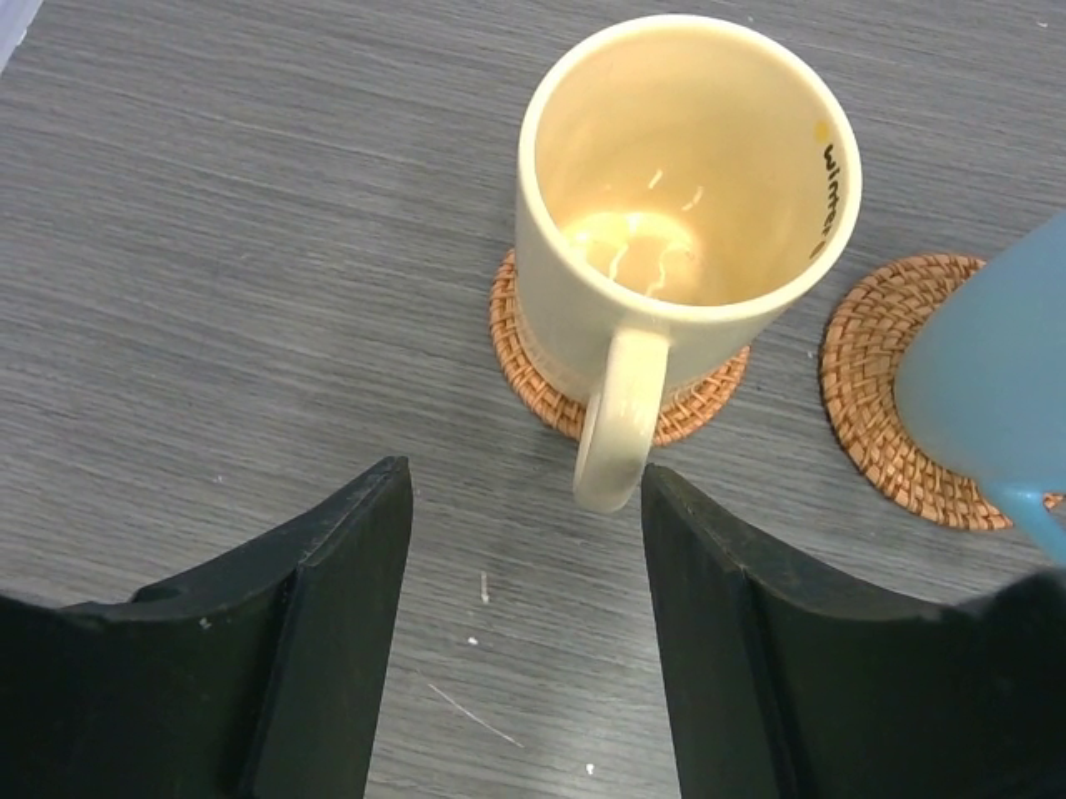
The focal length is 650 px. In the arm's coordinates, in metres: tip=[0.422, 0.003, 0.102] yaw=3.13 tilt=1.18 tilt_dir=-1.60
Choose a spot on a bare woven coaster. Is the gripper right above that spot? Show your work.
Bare woven coaster: pixel (693, 408)
Spot straight below the gripper: (514, 519)
Error right in the picture ≈ 0.064 m
Error up in the picture ≈ 0.040 m
Picture right, in the arm's axes = (cos(yaw), sin(yaw)) = (cos(3.13), sin(3.13)) = (-1.000, 0.012)
Picture up, in the arm's axes = (-sin(yaw), cos(yaw)) = (-0.012, -1.000)
Move = error right · picture right + error up · picture up = 0.064 · (-1.000, 0.012) + 0.040 · (-0.012, -1.000) = (-0.064, -0.039) m
New position = tip + move = (0.422, 0.003) + (-0.064, -0.039) = (0.358, -0.036) m
Distance to move = √((-0.064)² + (-0.039)²) = 0.075 m
Lined up (within 0.02 m)? 0.075 ≥ 0.02, so no
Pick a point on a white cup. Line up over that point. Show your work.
White cup: pixel (690, 175)
Spot straight below the gripper: (514, 519)
Error right in the picture ≈ 0.050 m
Error up in the picture ≈ 0.099 m
Picture right, in the arm's axes = (cos(yaw), sin(yaw)) = (cos(3.13), sin(3.13)) = (-1.000, 0.012)
Picture up, in the arm's axes = (-sin(yaw), cos(yaw)) = (-0.012, -1.000)
Move = error right · picture right + error up · picture up = 0.050 · (-1.000, 0.012) + 0.099 · (-0.012, -1.000) = (-0.051, -0.098) m
New position = tip + move = (0.422, 0.003) + (-0.051, -0.098) = (0.371, -0.095) m
Distance to move = √((-0.051)² + (-0.098)²) = 0.110 m
Already lined up (within 0.02 m)? 0.110 ≥ 0.02, so no
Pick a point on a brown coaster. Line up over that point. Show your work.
Brown coaster: pixel (890, 303)
Spot straight below the gripper: (514, 519)
Error right in the picture ≈ 0.141 m
Error up in the picture ≈ 0.083 m
Picture right, in the arm's axes = (cos(yaw), sin(yaw)) = (cos(3.13), sin(3.13)) = (-1.000, 0.012)
Picture up, in the arm's axes = (-sin(yaw), cos(yaw)) = (-0.012, -1.000)
Move = error right · picture right + error up · picture up = 0.141 · (-1.000, 0.012) + 0.083 · (-0.012, -1.000) = (-0.142, -0.081) m
New position = tip + move = (0.422, 0.003) + (-0.142, -0.081) = (0.280, -0.078) m
Distance to move = √((-0.142)² + (-0.081)²) = 0.163 m
Already lined up (within 0.02 m)? 0.163 ≥ 0.02, so no
